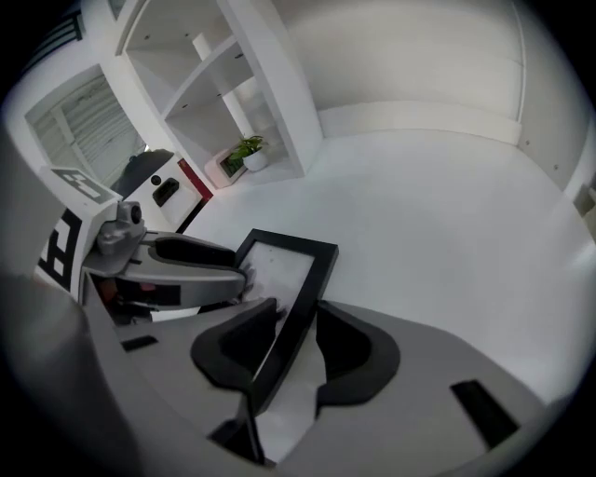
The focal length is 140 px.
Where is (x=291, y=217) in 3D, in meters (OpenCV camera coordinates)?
(-0.008, -0.022, 0.190)

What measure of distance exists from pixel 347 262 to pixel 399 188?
12.9cm

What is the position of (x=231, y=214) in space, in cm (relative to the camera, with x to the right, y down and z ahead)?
(-12.5, -3.7, 25.3)

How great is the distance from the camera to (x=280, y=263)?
14.1 cm

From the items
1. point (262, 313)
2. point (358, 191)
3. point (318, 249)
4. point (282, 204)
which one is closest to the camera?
point (262, 313)

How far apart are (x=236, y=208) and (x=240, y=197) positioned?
36mm

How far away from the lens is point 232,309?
82 mm

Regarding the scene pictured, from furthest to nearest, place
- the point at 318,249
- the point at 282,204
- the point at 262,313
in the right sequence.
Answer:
the point at 282,204 → the point at 318,249 → the point at 262,313

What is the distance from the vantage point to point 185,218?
0.637 meters

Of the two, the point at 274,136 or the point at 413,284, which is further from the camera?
the point at 274,136

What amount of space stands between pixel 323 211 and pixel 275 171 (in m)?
0.166

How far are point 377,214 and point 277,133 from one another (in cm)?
42.3

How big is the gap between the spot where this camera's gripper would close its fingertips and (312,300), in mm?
23

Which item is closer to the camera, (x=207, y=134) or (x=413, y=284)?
(x=413, y=284)

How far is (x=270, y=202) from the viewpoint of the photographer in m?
0.231

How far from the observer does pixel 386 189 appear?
0.164 m

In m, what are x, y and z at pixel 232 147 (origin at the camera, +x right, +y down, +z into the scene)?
(-0.164, -0.220, 0.307)

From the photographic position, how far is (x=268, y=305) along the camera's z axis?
3.85 inches

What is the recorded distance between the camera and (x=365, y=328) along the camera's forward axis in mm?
62

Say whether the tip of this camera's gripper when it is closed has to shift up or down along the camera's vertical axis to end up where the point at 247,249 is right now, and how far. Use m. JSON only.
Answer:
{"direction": "up", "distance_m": 0.035}

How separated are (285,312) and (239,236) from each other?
0.134m

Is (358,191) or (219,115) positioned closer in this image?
(358,191)

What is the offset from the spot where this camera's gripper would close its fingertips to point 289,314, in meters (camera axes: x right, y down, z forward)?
(0.000, 0.018, 0.007)

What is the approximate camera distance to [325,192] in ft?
0.658

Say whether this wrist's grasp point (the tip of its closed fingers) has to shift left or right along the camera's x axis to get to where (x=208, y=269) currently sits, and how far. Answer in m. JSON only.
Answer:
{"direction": "left", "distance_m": 0.065}

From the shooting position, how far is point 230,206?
0.902 feet

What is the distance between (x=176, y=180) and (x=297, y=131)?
739 millimetres
